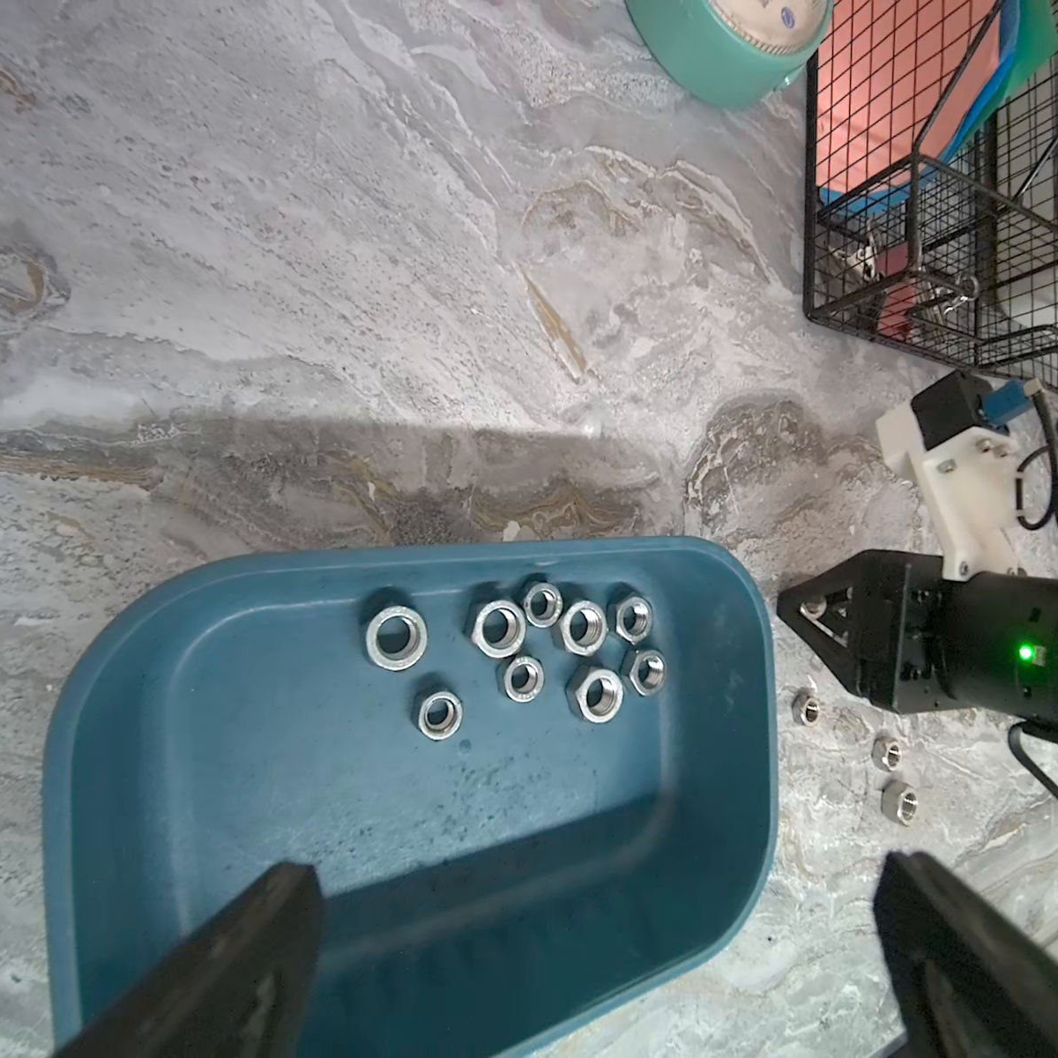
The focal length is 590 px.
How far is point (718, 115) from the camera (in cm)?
33.3
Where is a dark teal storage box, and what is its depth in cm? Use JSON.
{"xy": [320, 778], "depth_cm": 22.8}
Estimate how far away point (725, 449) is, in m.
0.331
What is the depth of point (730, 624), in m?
0.271
